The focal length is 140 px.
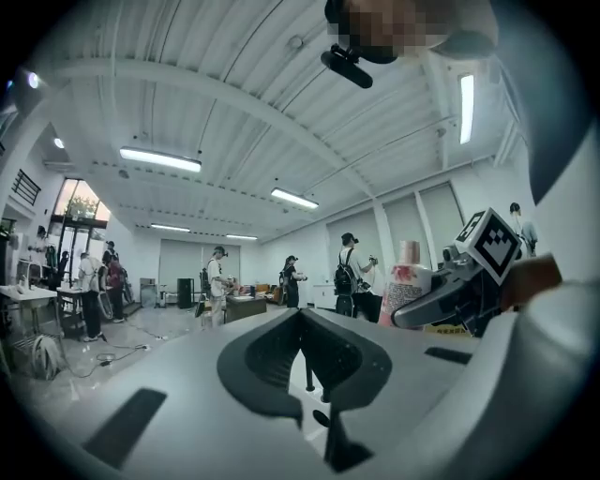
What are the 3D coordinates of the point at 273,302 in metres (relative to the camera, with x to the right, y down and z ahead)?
(-0.964, 2.464, 5.273)

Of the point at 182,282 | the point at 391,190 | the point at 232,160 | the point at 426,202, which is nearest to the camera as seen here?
the point at 232,160

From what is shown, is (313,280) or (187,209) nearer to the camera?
(187,209)

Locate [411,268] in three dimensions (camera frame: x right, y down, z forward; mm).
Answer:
(153, 39, 160)

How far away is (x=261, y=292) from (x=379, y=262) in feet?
15.856

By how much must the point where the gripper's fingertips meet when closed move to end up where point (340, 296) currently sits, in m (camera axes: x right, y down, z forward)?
(0.638, 0.807, 1.898)

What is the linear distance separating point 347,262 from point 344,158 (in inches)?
69.98

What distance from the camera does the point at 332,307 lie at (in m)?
3.378

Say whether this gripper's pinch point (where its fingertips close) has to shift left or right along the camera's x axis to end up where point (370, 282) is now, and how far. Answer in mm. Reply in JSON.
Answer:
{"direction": "right", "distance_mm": 1054}

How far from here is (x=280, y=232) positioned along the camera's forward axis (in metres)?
5.800

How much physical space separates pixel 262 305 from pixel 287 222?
3503 millimetres

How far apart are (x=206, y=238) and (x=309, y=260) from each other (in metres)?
4.016

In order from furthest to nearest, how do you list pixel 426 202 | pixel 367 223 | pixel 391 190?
pixel 367 223 → pixel 391 190 → pixel 426 202

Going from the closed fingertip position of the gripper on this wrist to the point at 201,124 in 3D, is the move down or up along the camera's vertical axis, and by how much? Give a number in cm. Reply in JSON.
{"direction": "up", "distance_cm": 151.3}

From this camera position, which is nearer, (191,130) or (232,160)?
(191,130)

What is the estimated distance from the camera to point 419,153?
190.3 cm

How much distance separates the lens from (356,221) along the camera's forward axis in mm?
3846

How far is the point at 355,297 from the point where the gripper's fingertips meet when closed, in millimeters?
2171

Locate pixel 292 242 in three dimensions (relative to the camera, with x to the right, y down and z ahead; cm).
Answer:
(-23.1, 10.5, 558.7)

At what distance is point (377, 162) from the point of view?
7.507ft

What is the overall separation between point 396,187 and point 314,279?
3529 millimetres

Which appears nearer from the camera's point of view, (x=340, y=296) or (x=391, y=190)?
(x=340, y=296)

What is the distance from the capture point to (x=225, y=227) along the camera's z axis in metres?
4.614

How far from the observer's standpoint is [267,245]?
6407 mm

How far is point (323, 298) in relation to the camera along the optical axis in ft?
11.812

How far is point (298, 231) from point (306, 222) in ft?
1.880

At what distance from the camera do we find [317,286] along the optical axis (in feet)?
12.472
